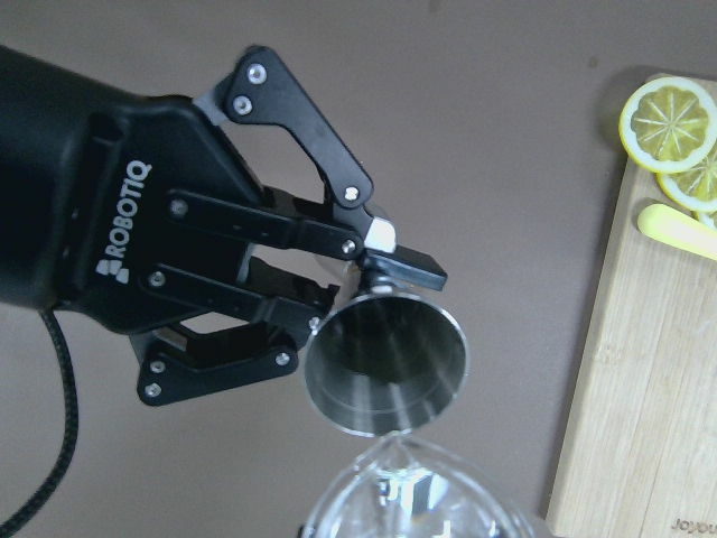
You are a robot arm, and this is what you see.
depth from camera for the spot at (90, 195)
I'd say 15.0 cm.
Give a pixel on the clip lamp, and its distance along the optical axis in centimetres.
I can't answer that: there isn't a clip lamp in the photo.
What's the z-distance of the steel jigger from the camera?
I'd say 18.9 cm.
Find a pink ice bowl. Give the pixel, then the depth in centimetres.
I don't see a pink ice bowl.
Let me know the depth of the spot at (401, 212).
It's roughly 36.0 cm from the lens.
